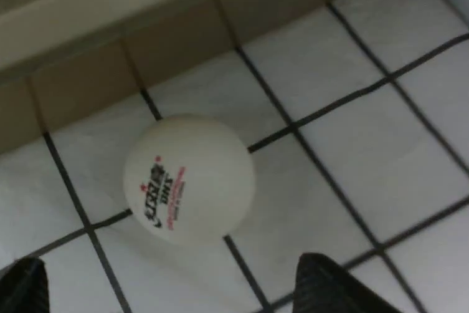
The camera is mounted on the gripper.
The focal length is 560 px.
Input: Edge to edge, how wide is the plain ball near (x=190, y=171)?
Output: ~39 mm.
